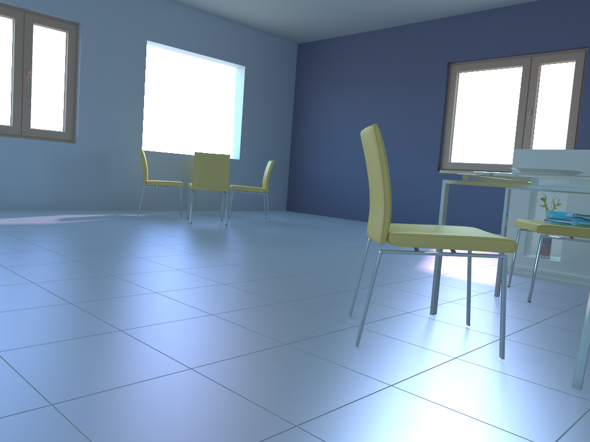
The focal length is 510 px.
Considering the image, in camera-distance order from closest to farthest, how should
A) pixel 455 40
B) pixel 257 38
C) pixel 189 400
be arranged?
pixel 189 400 < pixel 455 40 < pixel 257 38

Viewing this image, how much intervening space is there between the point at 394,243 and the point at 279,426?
0.71m

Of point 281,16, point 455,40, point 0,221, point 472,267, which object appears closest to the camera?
point 472,267

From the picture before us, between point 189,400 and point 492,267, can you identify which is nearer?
point 189,400

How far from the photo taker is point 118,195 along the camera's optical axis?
5.86 metres

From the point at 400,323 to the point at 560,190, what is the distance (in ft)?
2.40

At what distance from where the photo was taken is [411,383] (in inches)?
53.1

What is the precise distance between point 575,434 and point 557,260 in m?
2.24

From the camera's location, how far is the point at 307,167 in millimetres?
7504

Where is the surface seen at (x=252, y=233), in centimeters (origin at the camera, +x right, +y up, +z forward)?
(-38, -11, 453)

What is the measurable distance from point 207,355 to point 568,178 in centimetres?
129

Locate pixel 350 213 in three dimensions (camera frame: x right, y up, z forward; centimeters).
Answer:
(75, 11, 696)

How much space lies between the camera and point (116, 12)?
5615 millimetres

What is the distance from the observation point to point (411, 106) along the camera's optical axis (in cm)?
628

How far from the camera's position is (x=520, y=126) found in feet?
17.7

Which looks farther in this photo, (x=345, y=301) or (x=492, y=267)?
(x=492, y=267)

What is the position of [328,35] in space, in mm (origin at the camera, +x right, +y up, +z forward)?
(458, 2562, 7067)

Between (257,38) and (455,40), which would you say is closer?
(455,40)

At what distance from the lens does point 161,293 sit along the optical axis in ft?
6.99

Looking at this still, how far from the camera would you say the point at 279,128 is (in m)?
7.53

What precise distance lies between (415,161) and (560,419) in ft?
17.2

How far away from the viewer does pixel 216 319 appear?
1813 millimetres

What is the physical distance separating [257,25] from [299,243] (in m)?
3.94
